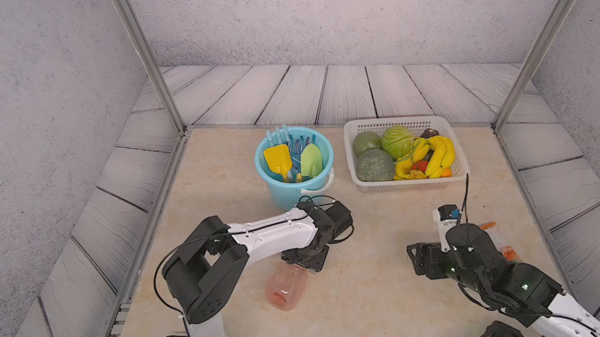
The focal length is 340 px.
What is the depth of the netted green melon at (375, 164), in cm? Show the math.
Edges: (375, 148), (375, 180)
Real size ≈ 9.7 cm
Apparent size = 180 - 148 = 32 px
Depth = focal length * real size / apparent size = 340 * 9.7 / 32 = 103.1 cm
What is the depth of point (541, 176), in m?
1.052
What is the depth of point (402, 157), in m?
1.039
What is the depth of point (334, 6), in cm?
94.0
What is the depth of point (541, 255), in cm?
91.8
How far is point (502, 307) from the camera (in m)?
0.525
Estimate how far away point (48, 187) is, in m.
0.666
